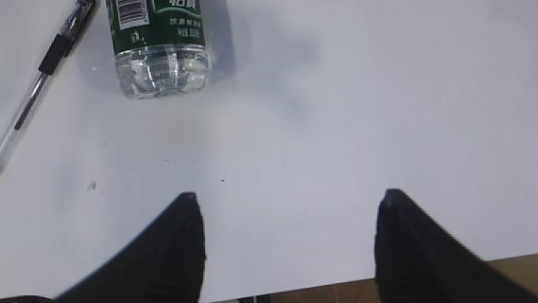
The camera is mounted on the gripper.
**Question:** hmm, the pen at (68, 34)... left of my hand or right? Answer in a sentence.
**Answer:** The lateral correction needed for the pen at (68, 34) is to the left.

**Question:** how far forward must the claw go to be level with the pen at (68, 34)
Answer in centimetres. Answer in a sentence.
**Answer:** Counting only the direction the gripper points, the pen at (68, 34) is ahead of the jaw tips by 23.6 centimetres.

